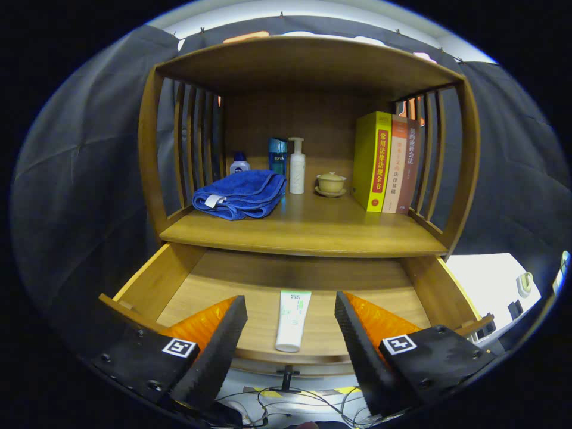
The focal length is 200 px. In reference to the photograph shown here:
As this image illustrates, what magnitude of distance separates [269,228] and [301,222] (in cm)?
6.8

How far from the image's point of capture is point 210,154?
1.617 feet

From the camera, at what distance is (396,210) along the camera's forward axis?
432 millimetres

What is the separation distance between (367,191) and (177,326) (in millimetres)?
461

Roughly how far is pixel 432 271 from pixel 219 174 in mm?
619

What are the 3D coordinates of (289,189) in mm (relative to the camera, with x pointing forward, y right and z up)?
(583, 11, 87)

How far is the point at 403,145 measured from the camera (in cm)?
36.6

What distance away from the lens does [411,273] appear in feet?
1.132

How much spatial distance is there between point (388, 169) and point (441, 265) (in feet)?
0.874

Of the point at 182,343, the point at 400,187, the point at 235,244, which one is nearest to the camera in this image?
the point at 182,343

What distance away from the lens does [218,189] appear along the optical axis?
40.9 cm

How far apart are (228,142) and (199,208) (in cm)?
31.3

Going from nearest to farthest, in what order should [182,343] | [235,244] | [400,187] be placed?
1. [182,343]
2. [235,244]
3. [400,187]

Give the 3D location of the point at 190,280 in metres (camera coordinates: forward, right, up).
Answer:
(0.358, -0.203, -0.158)

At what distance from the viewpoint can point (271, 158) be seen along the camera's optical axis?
526 millimetres

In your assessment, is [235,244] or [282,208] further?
[282,208]

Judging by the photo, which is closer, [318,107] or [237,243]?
[237,243]

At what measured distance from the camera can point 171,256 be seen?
32.4 cm

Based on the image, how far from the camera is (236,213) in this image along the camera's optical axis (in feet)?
1.221

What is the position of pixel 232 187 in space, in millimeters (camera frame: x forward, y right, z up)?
(401, -115, 67)

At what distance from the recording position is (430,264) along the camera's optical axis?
282 millimetres

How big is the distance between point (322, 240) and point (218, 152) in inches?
17.10

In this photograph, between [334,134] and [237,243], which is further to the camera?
[334,134]
